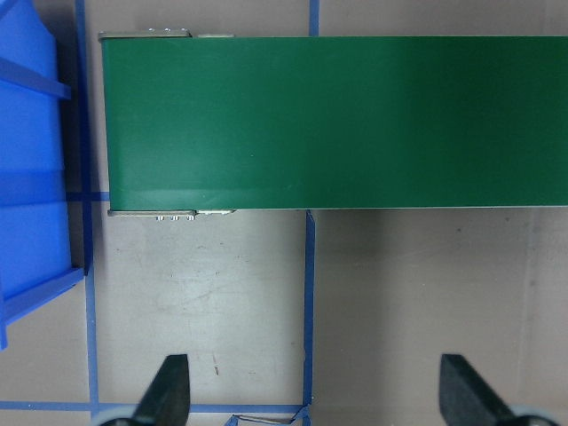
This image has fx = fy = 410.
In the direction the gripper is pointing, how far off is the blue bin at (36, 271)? 21.7cm
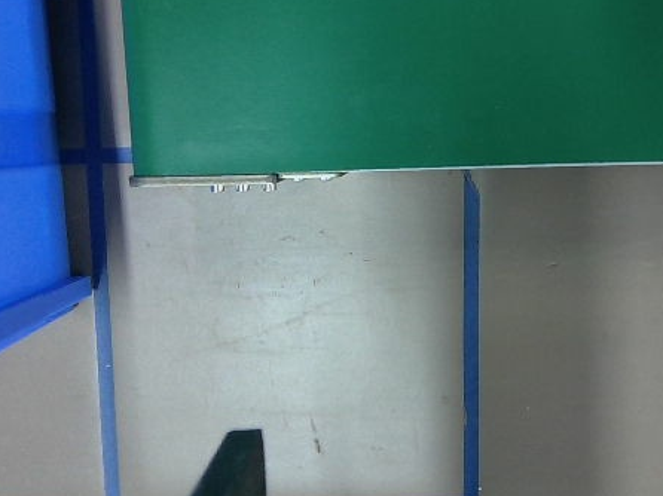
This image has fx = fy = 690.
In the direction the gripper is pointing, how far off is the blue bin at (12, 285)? 21.4cm
